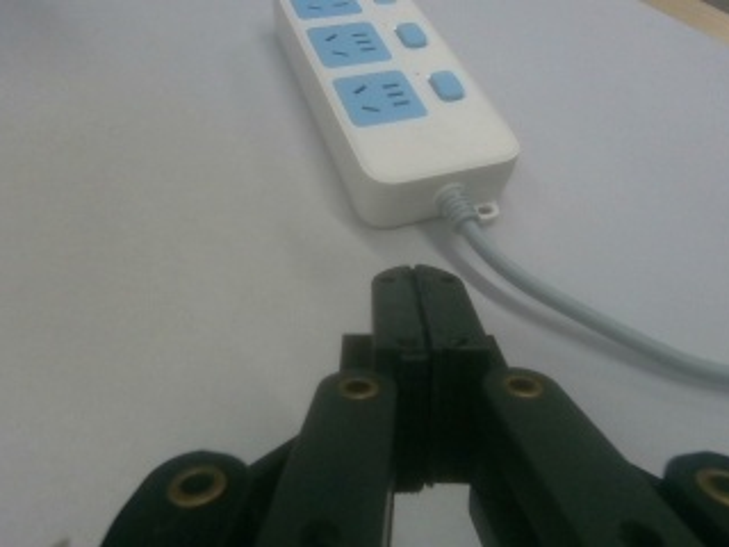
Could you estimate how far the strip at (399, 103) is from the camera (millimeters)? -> 216 millimeters.
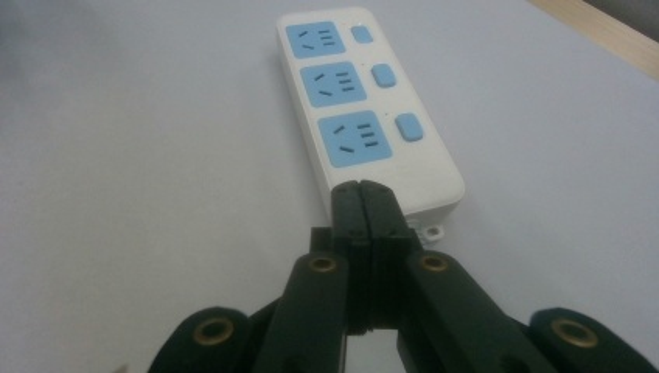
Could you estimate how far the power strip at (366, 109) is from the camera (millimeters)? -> 197 millimeters.
